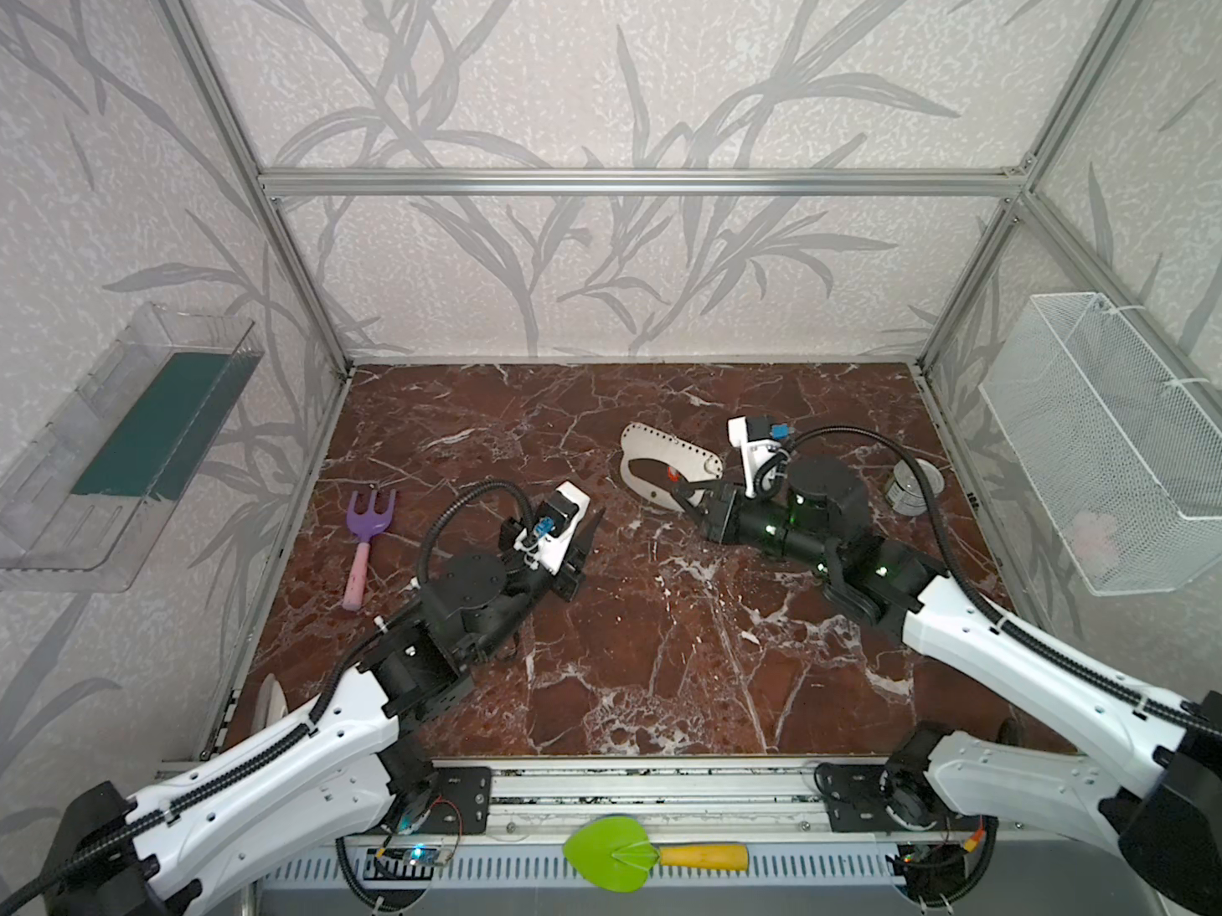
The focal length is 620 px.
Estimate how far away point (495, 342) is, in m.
1.25
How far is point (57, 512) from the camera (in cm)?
63.6
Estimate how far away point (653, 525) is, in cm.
100.7
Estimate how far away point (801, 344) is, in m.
1.26
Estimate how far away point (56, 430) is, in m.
0.64
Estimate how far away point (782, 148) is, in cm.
94.9
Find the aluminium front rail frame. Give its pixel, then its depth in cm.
(517, 796), 76.8 cm
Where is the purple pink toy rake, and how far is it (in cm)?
(373, 522), 99.2 cm
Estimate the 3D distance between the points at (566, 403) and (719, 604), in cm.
47.0
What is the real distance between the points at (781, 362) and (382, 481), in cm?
80.3
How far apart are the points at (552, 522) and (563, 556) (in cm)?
6.3
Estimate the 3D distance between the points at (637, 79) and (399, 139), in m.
0.37
